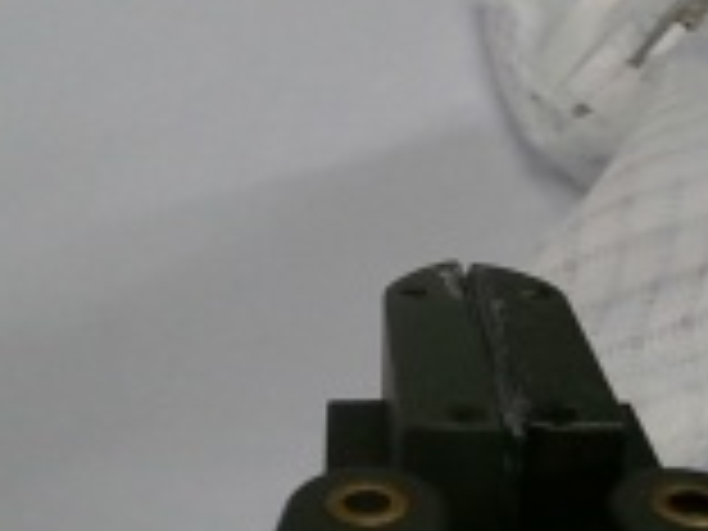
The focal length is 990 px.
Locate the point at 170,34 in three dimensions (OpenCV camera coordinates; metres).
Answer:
(-0.055, -0.068, 0.299)

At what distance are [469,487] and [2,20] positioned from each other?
244mm

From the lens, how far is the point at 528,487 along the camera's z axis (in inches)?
3.25

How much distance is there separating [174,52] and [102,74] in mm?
25

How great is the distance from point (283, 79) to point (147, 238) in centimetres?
7.8

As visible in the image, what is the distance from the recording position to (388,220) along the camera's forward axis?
0.276 m

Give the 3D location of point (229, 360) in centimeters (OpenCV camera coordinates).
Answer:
(-2.9, 2.3, 23.2)

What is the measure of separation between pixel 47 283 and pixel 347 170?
0.093 metres

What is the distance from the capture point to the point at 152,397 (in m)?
0.220

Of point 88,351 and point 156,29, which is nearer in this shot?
point 88,351

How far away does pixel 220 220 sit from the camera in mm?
259

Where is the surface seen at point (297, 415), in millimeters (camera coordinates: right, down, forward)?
(-13, 35, 228)

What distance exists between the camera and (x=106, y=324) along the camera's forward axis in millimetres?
228

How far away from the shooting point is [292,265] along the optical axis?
10.07 inches

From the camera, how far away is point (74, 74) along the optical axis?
0.278 metres

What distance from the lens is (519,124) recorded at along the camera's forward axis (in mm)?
320

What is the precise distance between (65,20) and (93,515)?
0.507ft

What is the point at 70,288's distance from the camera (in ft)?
0.762

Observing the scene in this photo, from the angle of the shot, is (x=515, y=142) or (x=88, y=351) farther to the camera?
(x=515, y=142)

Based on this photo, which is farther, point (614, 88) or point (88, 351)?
point (614, 88)

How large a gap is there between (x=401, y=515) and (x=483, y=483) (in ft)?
0.040
